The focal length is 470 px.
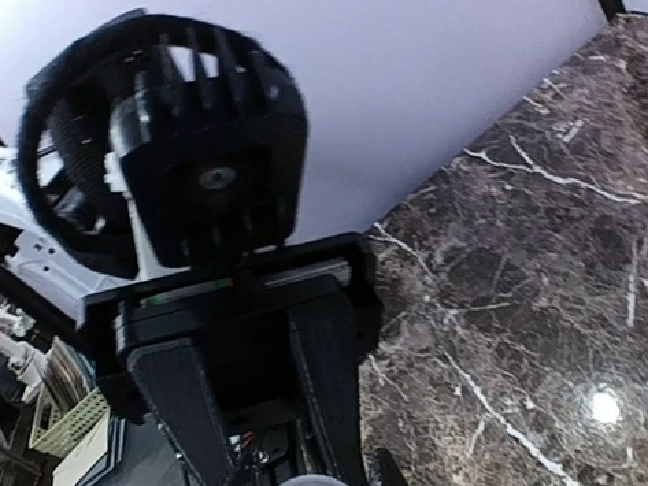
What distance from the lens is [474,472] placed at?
325 millimetres

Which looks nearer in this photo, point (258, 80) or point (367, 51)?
point (258, 80)

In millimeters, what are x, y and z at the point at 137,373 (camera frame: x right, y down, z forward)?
(-52, 37, 122)

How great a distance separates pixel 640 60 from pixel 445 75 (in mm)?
273

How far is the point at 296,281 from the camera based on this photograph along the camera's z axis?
0.149 meters

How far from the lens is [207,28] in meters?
0.083

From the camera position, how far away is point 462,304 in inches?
17.83

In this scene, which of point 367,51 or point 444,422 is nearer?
point 444,422

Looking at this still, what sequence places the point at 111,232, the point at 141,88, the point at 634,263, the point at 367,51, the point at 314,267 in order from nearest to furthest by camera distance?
the point at 141,88 < the point at 314,267 < the point at 111,232 < the point at 634,263 < the point at 367,51

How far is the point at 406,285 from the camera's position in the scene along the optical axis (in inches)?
20.74

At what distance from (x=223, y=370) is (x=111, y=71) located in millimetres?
95

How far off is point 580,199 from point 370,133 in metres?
0.303

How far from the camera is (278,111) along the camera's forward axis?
7.8 centimetres

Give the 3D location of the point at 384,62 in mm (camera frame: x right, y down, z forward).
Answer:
(81, -240, 591)

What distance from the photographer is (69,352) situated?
2.642 feet

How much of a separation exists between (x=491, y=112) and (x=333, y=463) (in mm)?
640

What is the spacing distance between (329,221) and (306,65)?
0.750 ft

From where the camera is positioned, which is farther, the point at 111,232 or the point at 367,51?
the point at 367,51

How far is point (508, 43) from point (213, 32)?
65.1cm

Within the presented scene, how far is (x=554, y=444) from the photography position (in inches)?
11.74

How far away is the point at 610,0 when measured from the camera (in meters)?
0.580

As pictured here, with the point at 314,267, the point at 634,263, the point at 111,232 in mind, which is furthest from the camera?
the point at 634,263

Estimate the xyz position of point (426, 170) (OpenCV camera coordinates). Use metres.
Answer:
(0.151, -0.106, 0.674)
